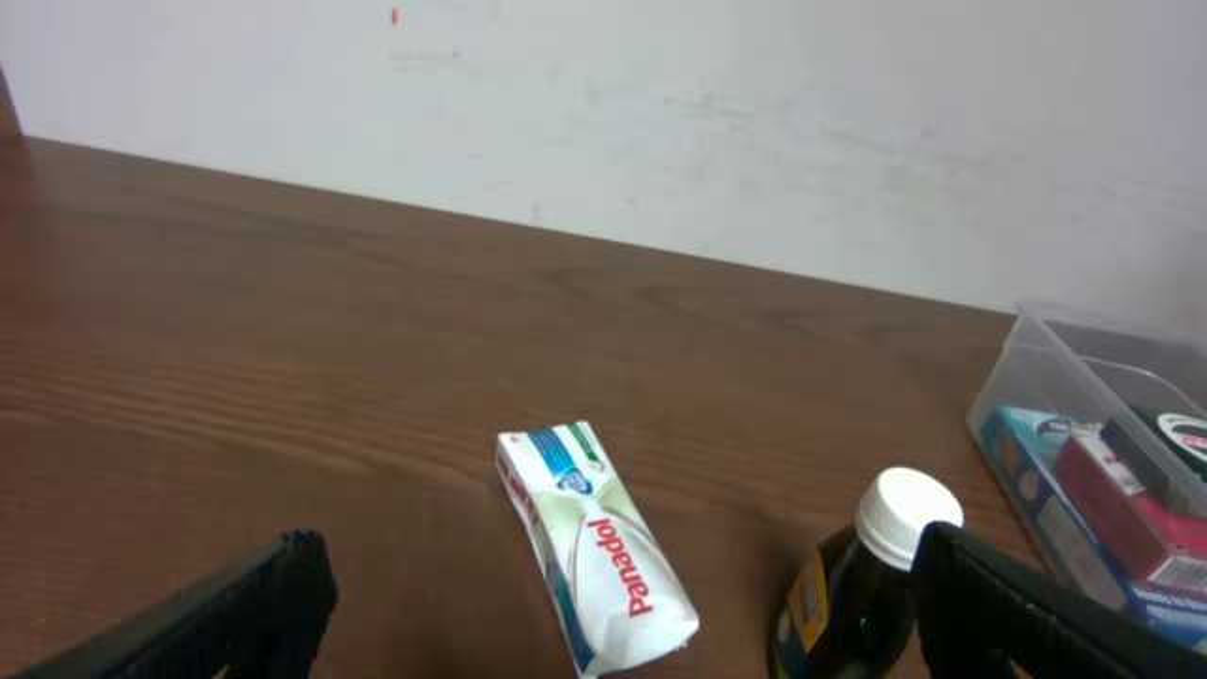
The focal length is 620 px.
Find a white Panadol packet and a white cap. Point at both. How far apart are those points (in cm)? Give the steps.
White Panadol packet: at (596, 553), depth ≈ 26.1 cm
White cap: at (909, 510), depth ≈ 20.4 cm
Gap across the image ≈ 11.1 cm
Depth gap = 26.1 - 20.4 = 5.7 cm
Distance = sqrt(gap across the image^2 + depth gap^2) = sqrt(11.1^2 + 5.7^2) = 12.5 cm
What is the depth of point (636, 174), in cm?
58.2
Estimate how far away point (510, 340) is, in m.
0.446
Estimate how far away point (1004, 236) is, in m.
0.598
